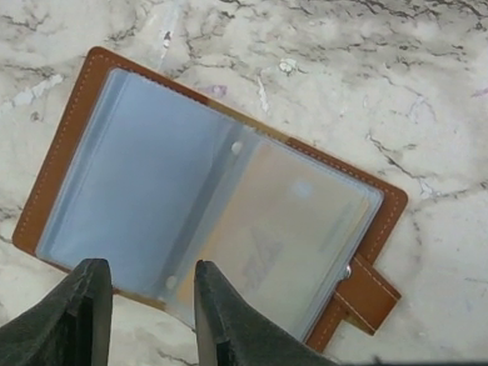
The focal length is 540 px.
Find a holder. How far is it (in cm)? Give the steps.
Pixel: (200, 200)
Edge pixels: (52, 145), (397, 295)
Size in pixels = sqrt((397 - 52)^2 + (295 - 145)^2) = 376 px
Physical size ≈ 16.6 cm
Distance = focal length * physical size / size in pixels = 540 * 16.6 / 376 = 23.8 cm
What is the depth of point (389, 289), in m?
0.231
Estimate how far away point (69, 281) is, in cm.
12.6
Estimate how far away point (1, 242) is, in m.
0.307
